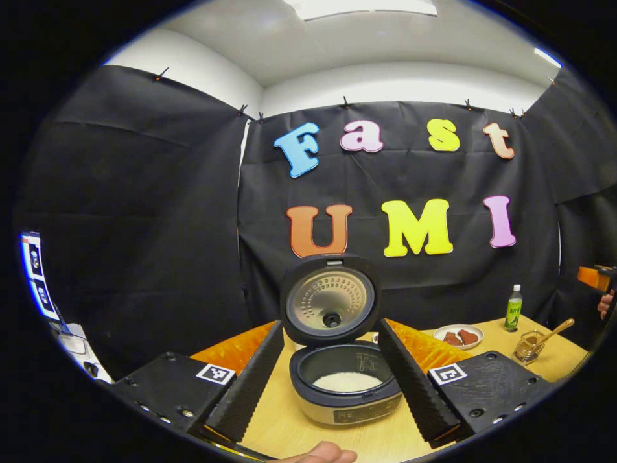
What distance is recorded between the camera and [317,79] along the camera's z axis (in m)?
1.529

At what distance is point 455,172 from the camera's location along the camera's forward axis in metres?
0.820

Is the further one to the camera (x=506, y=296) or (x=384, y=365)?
(x=506, y=296)

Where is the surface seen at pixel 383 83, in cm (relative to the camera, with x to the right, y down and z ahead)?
(58.8, -149.7, 128.9)

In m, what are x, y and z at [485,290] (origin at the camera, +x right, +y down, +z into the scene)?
(0.867, 0.339, 0.710)

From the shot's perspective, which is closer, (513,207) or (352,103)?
(513,207)

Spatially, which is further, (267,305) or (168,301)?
(267,305)

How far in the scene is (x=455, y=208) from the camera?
0.823 m

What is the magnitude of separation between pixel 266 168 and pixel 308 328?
96.3 cm

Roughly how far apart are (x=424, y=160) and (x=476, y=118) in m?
0.574

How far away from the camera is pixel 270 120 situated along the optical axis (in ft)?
3.671

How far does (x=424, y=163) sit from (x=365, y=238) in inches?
21.27

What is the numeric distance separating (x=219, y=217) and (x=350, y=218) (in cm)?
64.8

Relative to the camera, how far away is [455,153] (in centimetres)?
81.4

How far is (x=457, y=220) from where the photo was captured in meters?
0.815

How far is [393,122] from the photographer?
91.7 cm

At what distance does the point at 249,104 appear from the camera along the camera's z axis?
1.602m
